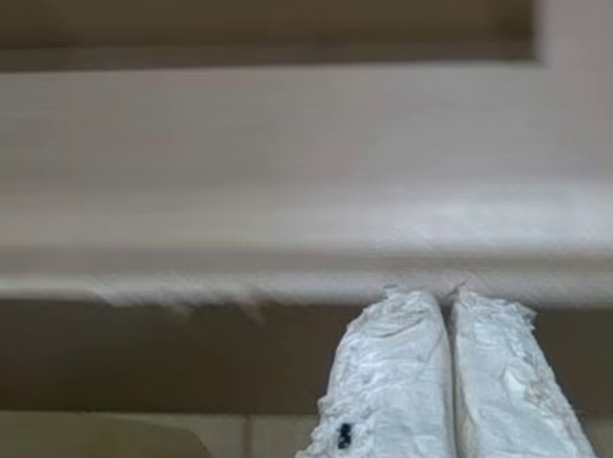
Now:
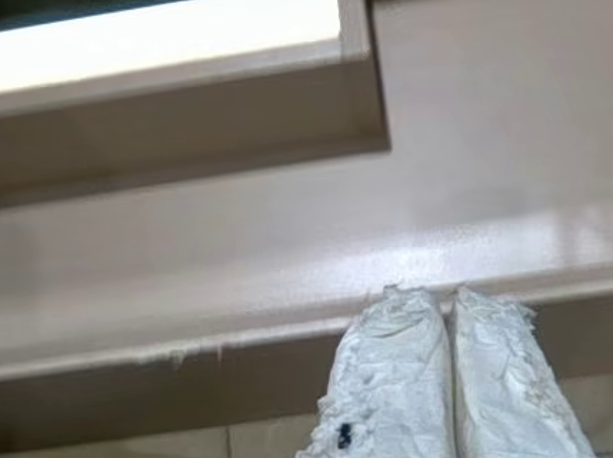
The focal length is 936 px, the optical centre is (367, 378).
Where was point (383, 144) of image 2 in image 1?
[527, 51]
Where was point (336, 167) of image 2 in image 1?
[457, 74]
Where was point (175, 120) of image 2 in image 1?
out of view
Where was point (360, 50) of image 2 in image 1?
out of view
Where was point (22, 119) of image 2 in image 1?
out of view
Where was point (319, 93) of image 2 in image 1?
out of view
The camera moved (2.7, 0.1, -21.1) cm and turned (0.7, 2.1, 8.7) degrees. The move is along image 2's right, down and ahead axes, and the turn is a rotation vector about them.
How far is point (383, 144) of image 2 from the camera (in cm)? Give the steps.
In image 1: (527, 51)
Lens distortion: small
Without the rotation = (527, 51) rotated by (-0.7, -2.1, -8.7) degrees = (442, 48)
Shift in y = 48 - 144 = -96 px
Pixels from centre = 48 - 378 = -330 px
Depth = (focal length × move down - pixels from centre × move ahead) / shift = (936 × 0.1 - (-330) × (-21.1)) / (-96) = (93.6 - 6963) / (-96) = -6869.4 / (-96) = 71.6 cm
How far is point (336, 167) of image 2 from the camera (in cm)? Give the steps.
In image 1: (457, 74)
Lens distortion: small
Without the rotation = (457, 74) rotated by (-0.7, -2.1, -8.7) degrees = (377, 80)
Shift in y = 80 - 167 = -87 px
Pixels from centre = 80 - 378 = -298 px
Depth = (focal length × move down - pixels from centre × move ahead) / shift = (936 × 0.1 - (-298) × (-21.1)) / (-87) = (93.6 - 6287.8) / (-87) = -6194.2 / (-87) = 71.2 cm
